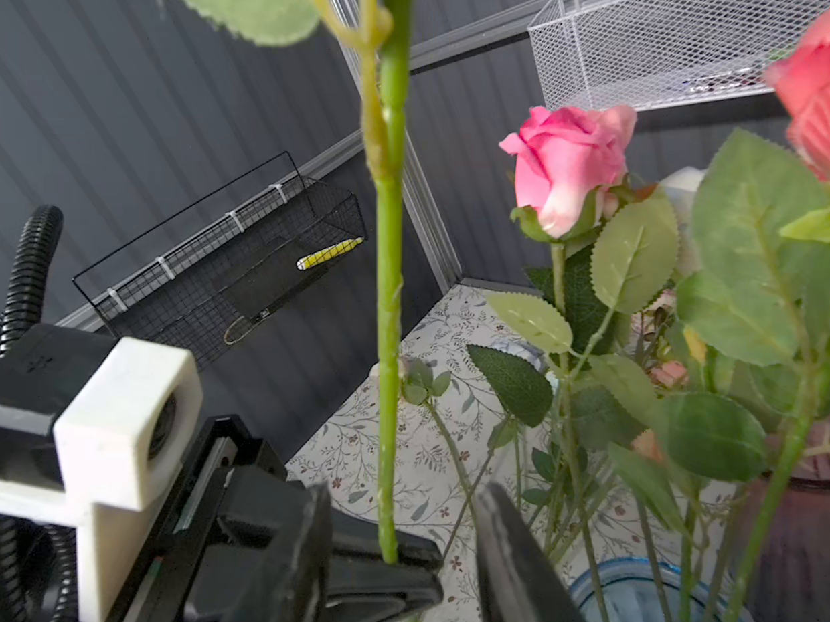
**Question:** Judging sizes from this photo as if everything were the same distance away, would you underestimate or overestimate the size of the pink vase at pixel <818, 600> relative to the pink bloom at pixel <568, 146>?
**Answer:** underestimate

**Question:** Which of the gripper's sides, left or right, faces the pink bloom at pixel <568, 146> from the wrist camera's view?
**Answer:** right

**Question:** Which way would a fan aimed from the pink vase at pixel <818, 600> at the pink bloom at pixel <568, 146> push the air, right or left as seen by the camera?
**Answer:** left

